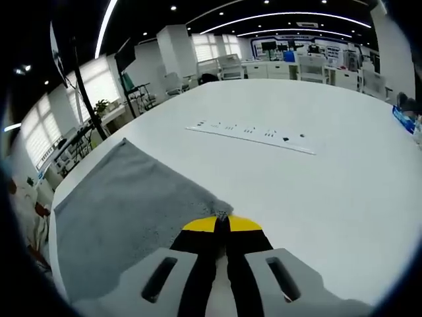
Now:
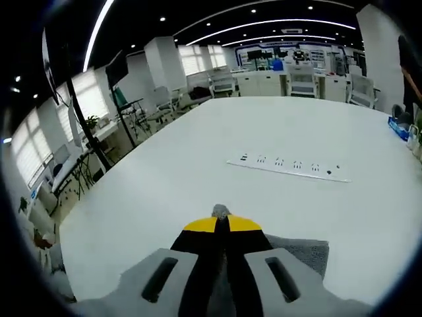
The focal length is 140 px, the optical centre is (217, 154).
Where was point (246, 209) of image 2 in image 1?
[173, 163]
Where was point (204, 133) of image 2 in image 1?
[182, 107]
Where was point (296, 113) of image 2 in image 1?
[279, 91]
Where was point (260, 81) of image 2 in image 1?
[269, 71]
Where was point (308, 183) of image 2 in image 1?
[250, 147]
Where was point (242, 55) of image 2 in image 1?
[257, 46]
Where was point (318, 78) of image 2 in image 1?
[329, 72]
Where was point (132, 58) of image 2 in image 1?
[145, 45]
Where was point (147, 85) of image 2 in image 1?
[159, 71]
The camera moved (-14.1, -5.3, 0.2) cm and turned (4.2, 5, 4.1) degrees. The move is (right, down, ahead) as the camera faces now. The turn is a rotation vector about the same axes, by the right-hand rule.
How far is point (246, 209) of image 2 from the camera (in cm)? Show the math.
Same point in image 1: (173, 163)
Lens distortion: small
Corrected for the turn = (173, 163) rotated by (-4.2, -5, -4.1) degrees = (160, 178)
Shift in x = 160 − 246 = -86 px
Pixels from centre = 160 − 217 = -57 px
Depth = (focal length × move right − pixels from centre × move ahead) / shift = (140 × (-14.1) − (-57) × 0.2) / (-86) = (-1974 − (-11.4)) / (-86) = -1962.6 / (-86) = 22.8 cm
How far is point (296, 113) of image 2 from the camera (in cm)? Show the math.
Same point in image 1: (279, 91)
Lens distortion: too large to triangulate
Depth ≈ 47.7 cm
